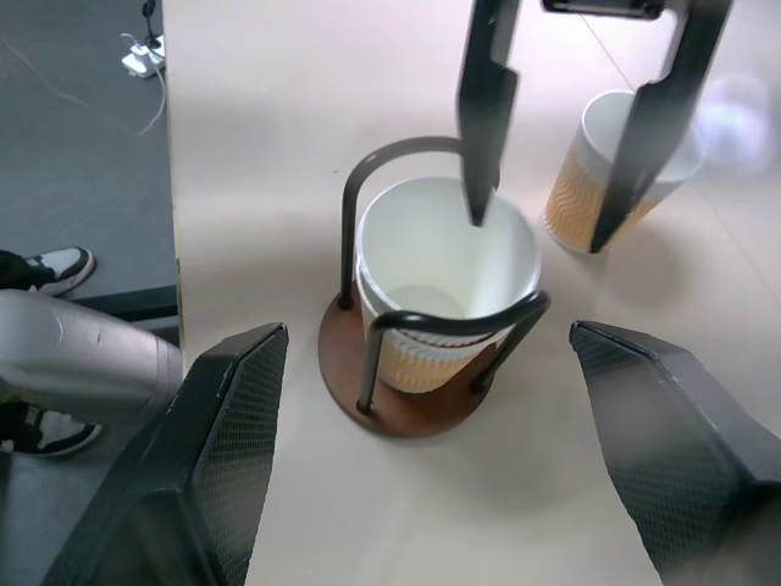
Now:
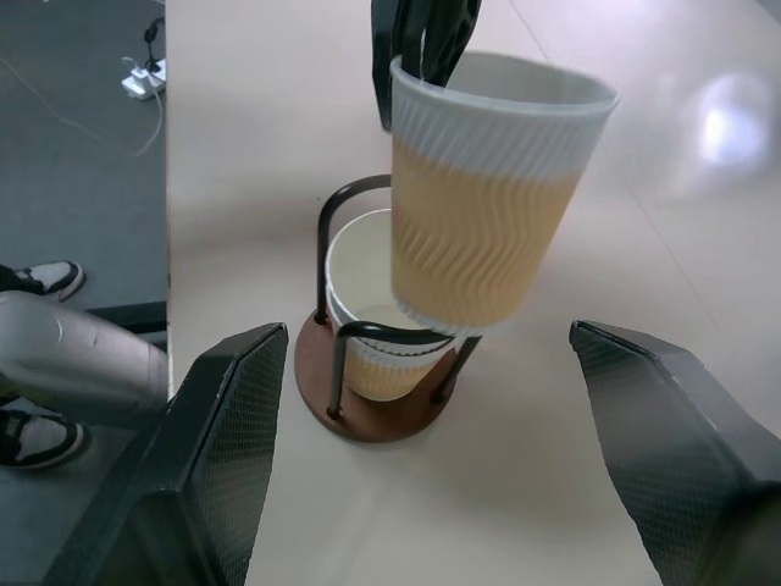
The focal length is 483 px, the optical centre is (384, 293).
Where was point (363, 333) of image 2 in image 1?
[401, 325]
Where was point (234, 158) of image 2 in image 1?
[243, 131]
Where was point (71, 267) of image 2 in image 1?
[81, 253]
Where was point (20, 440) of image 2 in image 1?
[40, 428]
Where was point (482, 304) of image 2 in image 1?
moved
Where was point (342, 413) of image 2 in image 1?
[373, 407]
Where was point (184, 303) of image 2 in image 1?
[196, 291]
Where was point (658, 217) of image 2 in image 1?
[704, 183]
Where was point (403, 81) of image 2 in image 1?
moved
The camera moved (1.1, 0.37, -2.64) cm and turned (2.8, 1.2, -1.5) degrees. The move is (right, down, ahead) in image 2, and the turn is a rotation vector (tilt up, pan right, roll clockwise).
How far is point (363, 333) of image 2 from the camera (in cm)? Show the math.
Match in image 1: (401, 325)
Lens distortion: small
Corrected for the turn = (401, 325) rotated by (-2.8, -1.2, 1.5) degrees = (390, 349)
Parallax in x = 390 - 363 = 27 px
Pixels from centre = 390 - 384 = 6 px
Depth = (focal length * move right - pixels from centre * move ahead) / parallax = (483 * 1.1 - 6 * (-2.64)) / 27 = (531.3 - (-15.84)) / 27 = 547.14 / 27 = 20.3 cm
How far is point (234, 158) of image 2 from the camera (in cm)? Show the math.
Match in image 1: (243, 131)
Lens distortion: small
Corrected for the turn = (243, 131) rotated by (-2.8, -1.2, 1.5) degrees = (238, 152)
Parallax in y = 152 - 158 = -6 px, too small to triangulate
Estimated depth ≈ 39.7 cm
